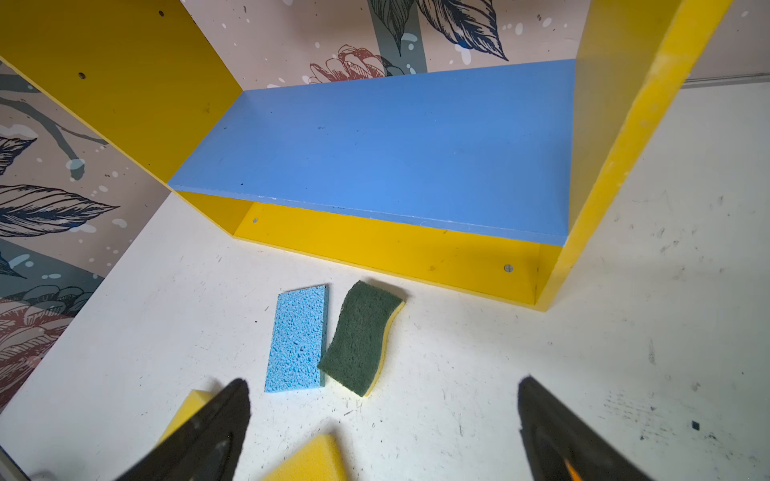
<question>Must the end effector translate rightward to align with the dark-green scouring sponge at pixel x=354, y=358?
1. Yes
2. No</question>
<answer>2. No</answer>
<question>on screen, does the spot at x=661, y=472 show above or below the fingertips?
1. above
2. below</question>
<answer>2. below</answer>
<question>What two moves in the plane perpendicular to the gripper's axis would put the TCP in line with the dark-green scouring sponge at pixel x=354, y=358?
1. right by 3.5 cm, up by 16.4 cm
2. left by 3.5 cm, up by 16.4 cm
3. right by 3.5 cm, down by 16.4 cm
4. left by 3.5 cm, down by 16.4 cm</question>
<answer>4. left by 3.5 cm, down by 16.4 cm</answer>
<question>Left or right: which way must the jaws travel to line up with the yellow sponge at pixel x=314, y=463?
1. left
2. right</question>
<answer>1. left</answer>
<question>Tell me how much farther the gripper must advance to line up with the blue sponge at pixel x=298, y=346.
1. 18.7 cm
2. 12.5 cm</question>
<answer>1. 18.7 cm</answer>
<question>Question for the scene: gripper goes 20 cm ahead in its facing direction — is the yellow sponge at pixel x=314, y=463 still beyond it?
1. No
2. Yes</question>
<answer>1. No</answer>
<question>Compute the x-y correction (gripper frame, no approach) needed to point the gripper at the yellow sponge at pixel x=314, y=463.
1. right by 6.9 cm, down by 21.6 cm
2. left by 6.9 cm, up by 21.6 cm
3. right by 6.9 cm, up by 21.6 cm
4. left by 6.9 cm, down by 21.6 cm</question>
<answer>4. left by 6.9 cm, down by 21.6 cm</answer>
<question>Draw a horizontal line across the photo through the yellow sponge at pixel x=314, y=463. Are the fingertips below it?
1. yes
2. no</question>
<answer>2. no</answer>
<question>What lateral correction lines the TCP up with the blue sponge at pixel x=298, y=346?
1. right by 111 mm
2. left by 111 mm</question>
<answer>2. left by 111 mm</answer>
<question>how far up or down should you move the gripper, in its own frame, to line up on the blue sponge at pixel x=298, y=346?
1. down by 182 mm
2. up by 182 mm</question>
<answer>1. down by 182 mm</answer>
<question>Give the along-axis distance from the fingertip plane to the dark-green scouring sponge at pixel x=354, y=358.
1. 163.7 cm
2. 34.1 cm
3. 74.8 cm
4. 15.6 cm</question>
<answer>4. 15.6 cm</answer>
